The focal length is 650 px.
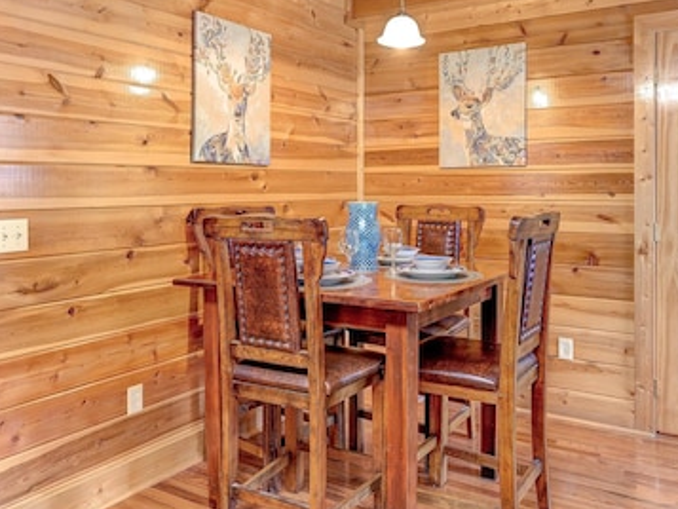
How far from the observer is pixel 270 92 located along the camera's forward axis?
11.6 feet

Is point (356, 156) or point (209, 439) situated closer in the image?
point (209, 439)

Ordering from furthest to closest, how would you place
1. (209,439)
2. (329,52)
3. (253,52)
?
(329,52) → (253,52) → (209,439)

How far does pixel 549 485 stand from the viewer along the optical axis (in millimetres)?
2879

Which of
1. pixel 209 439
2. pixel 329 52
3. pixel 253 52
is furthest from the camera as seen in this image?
pixel 329 52

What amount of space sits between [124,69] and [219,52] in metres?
0.57

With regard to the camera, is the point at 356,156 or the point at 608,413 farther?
the point at 356,156

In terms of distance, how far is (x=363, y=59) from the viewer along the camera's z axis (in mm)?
4247

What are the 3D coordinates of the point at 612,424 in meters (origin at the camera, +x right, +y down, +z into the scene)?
(1.48, 0.91, 3.56)

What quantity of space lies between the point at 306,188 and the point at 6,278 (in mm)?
1860

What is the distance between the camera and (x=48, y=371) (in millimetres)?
2521

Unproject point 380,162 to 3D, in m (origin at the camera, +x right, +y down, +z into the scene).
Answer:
(0.28, -0.61, 4.25)

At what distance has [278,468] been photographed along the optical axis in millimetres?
2627

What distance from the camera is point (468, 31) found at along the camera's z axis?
382 cm

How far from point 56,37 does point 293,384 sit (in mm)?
1577

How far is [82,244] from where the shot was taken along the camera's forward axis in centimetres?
261

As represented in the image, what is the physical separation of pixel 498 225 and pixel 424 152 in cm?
66

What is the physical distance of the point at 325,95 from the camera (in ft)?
13.0

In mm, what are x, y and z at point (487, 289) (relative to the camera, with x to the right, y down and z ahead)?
(610, 140, 2678)

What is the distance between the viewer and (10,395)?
94.5 inches

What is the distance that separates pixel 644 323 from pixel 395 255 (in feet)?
4.99

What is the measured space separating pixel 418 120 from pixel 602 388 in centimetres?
190

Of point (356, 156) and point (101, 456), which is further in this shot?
point (356, 156)
